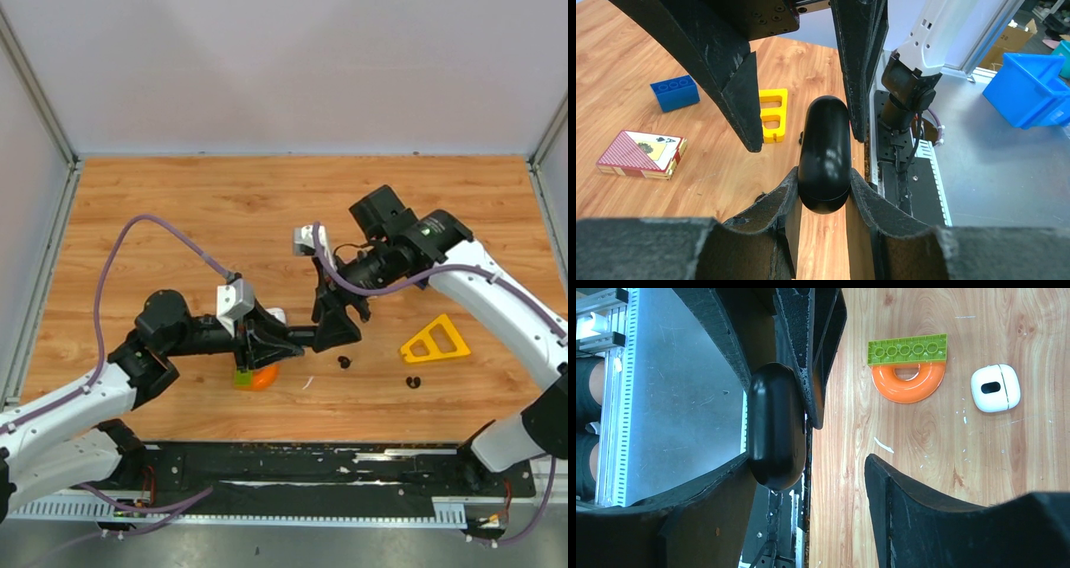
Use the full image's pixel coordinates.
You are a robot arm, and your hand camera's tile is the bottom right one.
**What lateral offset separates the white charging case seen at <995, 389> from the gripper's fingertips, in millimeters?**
Right by 204 mm.

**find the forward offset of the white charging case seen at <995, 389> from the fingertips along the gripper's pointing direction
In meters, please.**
0.132 m.

